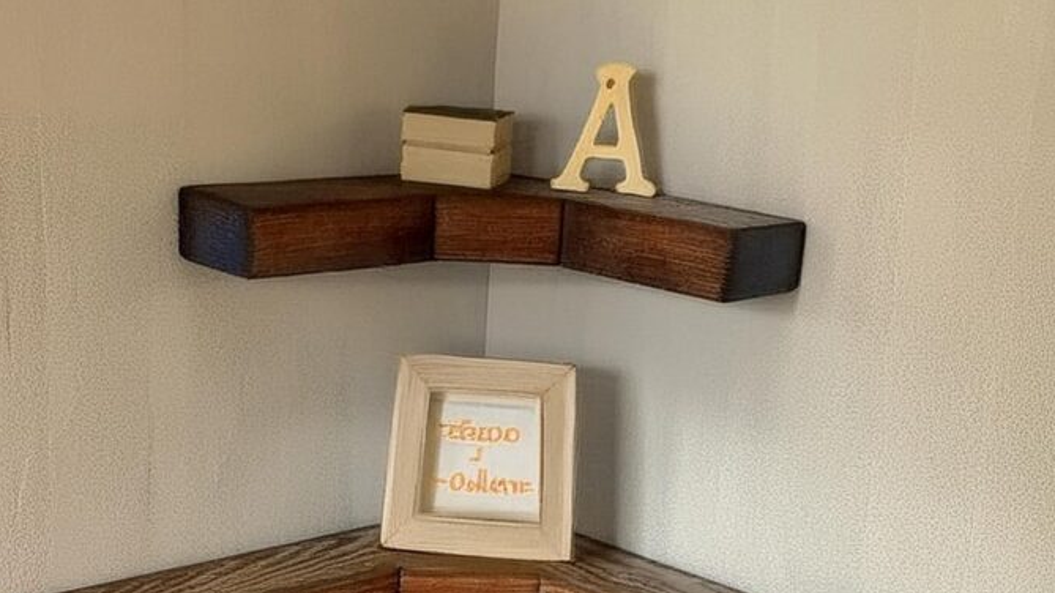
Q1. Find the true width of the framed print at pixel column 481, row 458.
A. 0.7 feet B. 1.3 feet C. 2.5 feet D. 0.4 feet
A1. D

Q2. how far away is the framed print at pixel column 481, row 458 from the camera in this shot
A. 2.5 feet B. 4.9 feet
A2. B

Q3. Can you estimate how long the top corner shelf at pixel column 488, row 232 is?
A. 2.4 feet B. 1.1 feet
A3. B

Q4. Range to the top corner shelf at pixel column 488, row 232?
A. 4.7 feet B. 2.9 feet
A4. A

